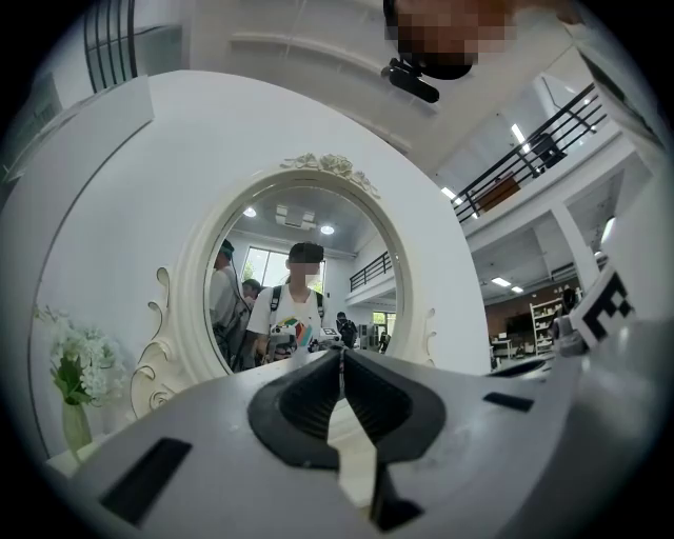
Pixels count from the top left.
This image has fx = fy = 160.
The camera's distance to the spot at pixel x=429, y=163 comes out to 3670 millimeters.
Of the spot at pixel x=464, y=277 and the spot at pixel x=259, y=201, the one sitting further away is the spot at pixel x=464, y=277.
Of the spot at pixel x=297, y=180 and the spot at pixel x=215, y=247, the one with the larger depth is the spot at pixel x=297, y=180.
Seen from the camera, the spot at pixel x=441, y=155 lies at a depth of 3296 millimeters.
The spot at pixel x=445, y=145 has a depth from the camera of 3103 millimeters.
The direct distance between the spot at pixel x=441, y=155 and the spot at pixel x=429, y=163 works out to 441 millimeters.
